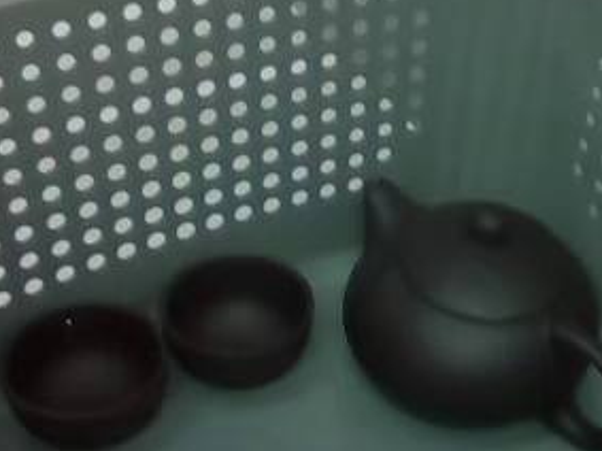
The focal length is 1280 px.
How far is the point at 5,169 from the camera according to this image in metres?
0.38

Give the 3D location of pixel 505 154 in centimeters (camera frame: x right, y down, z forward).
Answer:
(7.0, -2.5, 44.1)

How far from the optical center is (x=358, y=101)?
0.42 meters

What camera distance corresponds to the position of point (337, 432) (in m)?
0.40

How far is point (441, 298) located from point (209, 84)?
0.10m

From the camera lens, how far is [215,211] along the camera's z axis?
424 mm

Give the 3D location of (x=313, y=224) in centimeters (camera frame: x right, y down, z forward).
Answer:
(0.4, 0.0, 44.3)

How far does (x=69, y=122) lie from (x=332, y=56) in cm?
8.5

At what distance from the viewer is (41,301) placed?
40.6 cm

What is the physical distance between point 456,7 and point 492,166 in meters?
0.06

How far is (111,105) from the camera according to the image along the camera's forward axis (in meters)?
0.38

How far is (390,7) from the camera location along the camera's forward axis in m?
0.41

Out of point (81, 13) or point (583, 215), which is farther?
point (583, 215)

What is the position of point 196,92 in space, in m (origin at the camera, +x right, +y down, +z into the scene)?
(-0.031, -0.040, 0.394)

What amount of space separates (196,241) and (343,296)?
53 millimetres

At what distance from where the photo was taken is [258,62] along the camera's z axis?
39.8 cm

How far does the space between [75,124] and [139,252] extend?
0.05m

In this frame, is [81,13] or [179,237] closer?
[81,13]

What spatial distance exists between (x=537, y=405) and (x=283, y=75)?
0.13m

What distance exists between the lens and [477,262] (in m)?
0.39
